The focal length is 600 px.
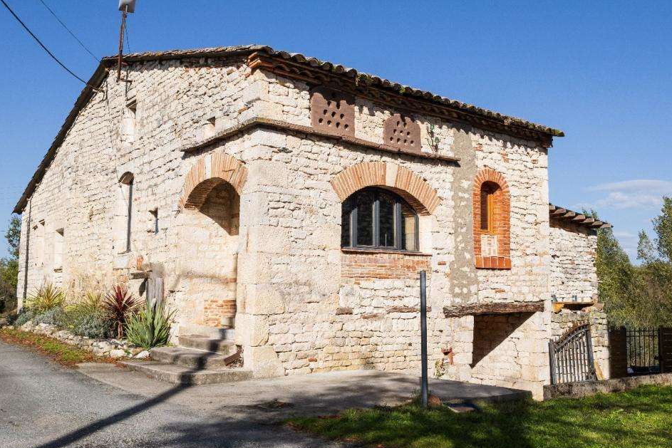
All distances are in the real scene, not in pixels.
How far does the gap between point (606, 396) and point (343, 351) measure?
3623mm

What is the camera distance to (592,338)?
1322cm

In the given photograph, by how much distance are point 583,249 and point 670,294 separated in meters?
19.8

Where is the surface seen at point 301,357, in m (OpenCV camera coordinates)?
(-0.49, 1.92, 8.72)

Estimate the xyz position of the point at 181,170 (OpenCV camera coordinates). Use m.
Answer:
(-2.73, -0.94, 10.57)

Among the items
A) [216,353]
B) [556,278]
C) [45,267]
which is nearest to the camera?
[216,353]

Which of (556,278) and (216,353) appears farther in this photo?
(556,278)

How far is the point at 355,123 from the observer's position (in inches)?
385

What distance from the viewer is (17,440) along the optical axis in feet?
15.9

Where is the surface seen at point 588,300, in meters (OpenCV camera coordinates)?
(5.83, 1.77, 14.13)

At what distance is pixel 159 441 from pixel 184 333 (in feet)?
18.0

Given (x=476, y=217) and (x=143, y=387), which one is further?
(x=476, y=217)

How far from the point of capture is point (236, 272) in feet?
35.3

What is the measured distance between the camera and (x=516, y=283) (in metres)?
12.1

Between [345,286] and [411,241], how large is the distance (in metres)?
1.88

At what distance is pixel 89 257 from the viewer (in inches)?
563

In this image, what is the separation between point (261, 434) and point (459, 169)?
7.38 meters

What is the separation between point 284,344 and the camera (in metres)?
8.53

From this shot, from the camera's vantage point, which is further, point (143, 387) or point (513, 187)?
point (513, 187)

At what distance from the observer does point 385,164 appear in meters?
10.1

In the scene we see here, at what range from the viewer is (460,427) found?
527 centimetres

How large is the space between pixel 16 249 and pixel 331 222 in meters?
29.3

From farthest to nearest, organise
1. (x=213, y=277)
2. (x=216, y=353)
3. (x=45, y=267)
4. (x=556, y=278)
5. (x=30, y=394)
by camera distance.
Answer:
(x=45, y=267) > (x=556, y=278) > (x=213, y=277) > (x=216, y=353) > (x=30, y=394)
